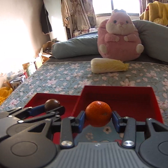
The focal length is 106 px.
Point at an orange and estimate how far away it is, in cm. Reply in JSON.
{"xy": [98, 113], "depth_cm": 12.5}
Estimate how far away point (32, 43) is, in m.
1.63
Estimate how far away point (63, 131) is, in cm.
6.9
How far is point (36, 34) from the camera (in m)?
1.71
